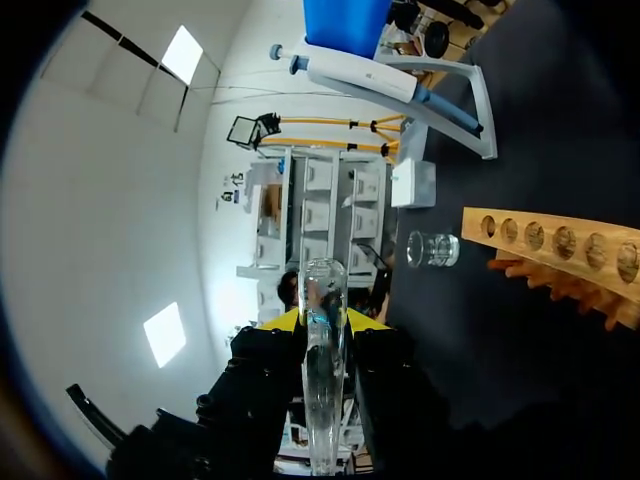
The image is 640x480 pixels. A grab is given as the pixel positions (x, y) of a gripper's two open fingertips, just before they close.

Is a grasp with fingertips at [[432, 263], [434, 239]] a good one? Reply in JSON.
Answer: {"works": false, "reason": "too_narrow"}

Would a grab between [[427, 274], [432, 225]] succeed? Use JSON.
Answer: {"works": true}

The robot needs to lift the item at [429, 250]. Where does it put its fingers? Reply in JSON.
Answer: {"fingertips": [[427, 272], [429, 226]]}

